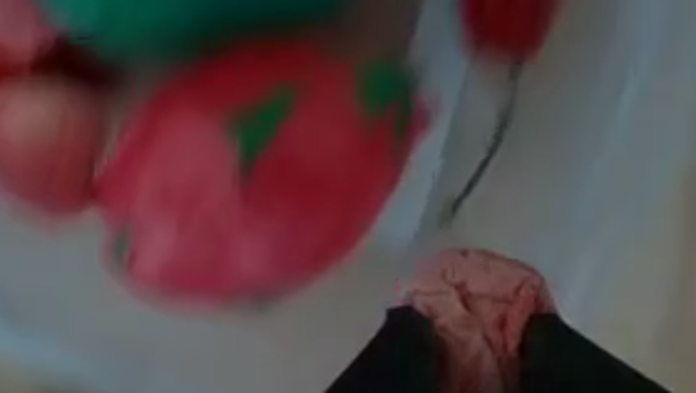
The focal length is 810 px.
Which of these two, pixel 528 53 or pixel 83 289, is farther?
pixel 83 289

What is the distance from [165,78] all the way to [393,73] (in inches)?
1.60

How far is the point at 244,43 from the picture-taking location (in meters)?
0.143

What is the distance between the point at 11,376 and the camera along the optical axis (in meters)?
0.251

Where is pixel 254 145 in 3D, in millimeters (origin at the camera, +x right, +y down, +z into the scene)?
(-16, -9, 140)

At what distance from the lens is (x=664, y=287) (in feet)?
0.571

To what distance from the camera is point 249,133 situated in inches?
5.52

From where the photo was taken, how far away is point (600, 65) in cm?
15.5

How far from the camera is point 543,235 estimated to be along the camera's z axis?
177mm

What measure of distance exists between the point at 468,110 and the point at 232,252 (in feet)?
0.189

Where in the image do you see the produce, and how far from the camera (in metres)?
(120,36), 0.136 metres

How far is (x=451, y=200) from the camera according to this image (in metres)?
0.179

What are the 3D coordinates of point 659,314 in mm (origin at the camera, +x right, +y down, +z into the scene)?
(71, 27, 178)

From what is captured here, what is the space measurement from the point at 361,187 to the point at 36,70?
64 millimetres

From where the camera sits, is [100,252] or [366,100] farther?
[100,252]

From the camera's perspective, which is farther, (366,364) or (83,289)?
(83,289)

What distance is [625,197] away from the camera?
167 mm

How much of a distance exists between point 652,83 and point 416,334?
0.086 meters
